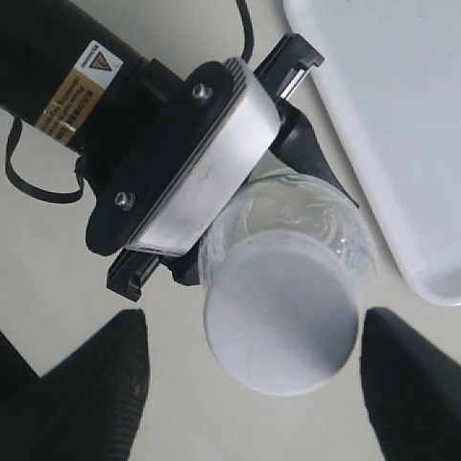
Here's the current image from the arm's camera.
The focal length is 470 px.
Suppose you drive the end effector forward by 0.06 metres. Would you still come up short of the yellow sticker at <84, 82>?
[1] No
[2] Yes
2
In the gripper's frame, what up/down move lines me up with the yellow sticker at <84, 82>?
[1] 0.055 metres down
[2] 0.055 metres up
2
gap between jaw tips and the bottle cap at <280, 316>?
0.011 metres
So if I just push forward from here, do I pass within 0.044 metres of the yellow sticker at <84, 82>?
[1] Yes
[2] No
2
